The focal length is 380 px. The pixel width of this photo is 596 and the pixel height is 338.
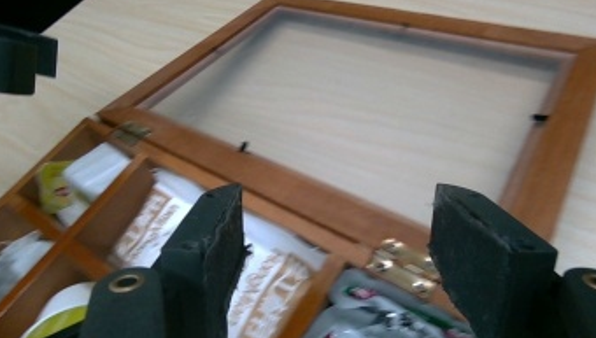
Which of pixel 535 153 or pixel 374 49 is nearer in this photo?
pixel 535 153

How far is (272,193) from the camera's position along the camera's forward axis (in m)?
0.18

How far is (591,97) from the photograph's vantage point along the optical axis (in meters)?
0.19

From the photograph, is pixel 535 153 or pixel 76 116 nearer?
pixel 535 153

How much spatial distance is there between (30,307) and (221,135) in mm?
151

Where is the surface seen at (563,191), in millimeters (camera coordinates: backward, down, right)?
(-155, 9, 110)

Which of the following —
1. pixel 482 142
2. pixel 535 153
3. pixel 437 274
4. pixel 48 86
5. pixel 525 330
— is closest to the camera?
pixel 525 330

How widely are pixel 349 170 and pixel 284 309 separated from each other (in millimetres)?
104

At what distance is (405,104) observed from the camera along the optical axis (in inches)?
9.93

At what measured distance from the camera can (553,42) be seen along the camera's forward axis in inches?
9.03

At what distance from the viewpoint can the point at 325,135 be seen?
0.25m

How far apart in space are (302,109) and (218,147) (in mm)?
87

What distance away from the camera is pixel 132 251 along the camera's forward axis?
196 millimetres

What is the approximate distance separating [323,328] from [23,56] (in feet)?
0.56

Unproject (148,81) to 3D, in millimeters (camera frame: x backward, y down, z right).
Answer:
(-269, -61, -104)

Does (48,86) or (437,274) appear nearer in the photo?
(437,274)

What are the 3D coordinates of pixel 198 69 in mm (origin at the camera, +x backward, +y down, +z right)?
(-280, -72, -72)

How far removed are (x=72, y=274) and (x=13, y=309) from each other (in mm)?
27

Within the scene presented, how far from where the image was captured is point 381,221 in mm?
157

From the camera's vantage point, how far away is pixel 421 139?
23.4cm

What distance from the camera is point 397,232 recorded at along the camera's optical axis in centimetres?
15.2

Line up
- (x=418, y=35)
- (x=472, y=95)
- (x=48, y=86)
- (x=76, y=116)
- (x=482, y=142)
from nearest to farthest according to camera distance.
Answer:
(x=482, y=142) → (x=472, y=95) → (x=418, y=35) → (x=76, y=116) → (x=48, y=86)

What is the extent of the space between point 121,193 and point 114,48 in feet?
0.80
